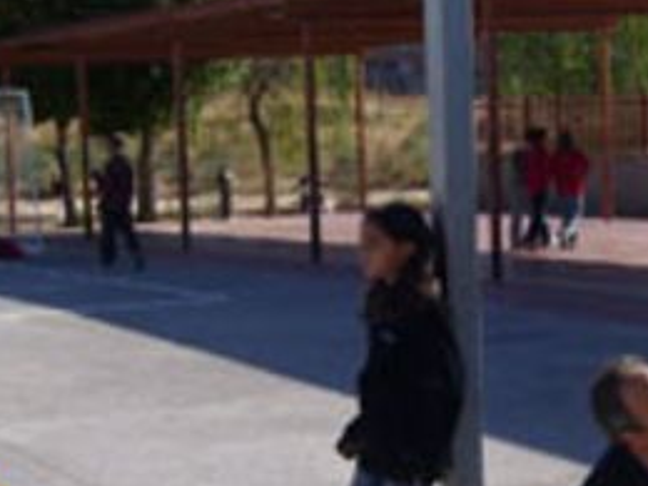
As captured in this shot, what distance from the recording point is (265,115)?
43282 mm

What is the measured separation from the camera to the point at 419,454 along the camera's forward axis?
19.0 ft

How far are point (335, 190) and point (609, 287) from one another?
1032 inches

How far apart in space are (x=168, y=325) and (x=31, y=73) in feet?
76.5

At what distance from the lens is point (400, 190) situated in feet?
149

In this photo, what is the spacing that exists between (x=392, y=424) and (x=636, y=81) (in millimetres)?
34074

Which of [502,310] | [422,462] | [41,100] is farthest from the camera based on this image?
[41,100]

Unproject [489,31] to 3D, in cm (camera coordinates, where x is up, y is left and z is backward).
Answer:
(232, -182, -2135)

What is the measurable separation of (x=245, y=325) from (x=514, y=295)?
283 centimetres

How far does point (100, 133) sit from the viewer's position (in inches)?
1613

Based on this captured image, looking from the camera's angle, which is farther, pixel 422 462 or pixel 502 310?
pixel 502 310

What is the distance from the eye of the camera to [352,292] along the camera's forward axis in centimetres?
1939

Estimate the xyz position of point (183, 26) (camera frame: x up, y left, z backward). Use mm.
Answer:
(2961, 1921, -26781)

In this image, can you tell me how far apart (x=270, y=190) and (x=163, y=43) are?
8.20m

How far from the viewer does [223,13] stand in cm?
2431

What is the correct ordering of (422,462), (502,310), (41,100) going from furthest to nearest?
(41,100), (502,310), (422,462)

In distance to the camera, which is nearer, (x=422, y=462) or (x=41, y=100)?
(x=422, y=462)

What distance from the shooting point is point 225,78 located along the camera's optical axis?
130ft

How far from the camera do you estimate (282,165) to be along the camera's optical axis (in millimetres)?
51313

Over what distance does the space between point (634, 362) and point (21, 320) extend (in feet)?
44.2

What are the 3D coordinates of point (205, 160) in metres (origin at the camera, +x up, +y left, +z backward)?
(2.27, 3.27, -54.04)

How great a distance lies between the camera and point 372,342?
593 centimetres

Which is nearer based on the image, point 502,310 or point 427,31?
point 427,31
